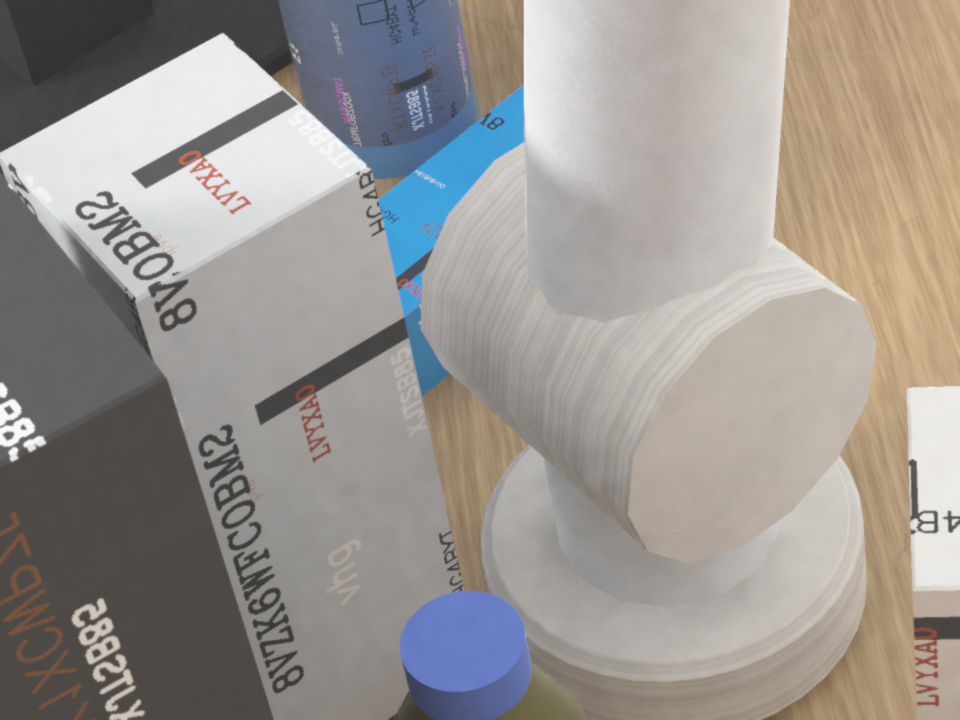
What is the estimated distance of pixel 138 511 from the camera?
53.0 centimetres

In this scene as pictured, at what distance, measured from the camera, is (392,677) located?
0.822 metres

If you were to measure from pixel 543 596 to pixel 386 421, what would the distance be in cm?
8.9

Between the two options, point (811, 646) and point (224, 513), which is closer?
point (224, 513)

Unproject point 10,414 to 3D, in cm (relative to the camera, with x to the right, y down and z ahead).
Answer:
(-8.4, 1.0, 51.2)

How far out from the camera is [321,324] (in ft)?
2.368

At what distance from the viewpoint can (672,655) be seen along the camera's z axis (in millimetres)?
796

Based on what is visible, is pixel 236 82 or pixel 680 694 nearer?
pixel 236 82

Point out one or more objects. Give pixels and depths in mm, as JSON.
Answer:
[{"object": "box", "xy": [265, 357], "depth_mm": 717}]

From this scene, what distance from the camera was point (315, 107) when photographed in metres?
0.990

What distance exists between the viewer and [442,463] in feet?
2.968

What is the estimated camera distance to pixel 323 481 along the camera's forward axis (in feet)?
2.481

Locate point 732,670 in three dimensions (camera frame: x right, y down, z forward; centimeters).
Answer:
(7.0, 8.6, 79.5)

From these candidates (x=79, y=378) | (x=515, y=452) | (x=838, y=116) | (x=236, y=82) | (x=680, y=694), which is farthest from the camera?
(x=838, y=116)

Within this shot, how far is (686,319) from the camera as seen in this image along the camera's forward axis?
0.721 m

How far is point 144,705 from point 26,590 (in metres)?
0.048

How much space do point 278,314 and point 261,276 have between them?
15mm

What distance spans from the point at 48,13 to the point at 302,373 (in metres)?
0.349
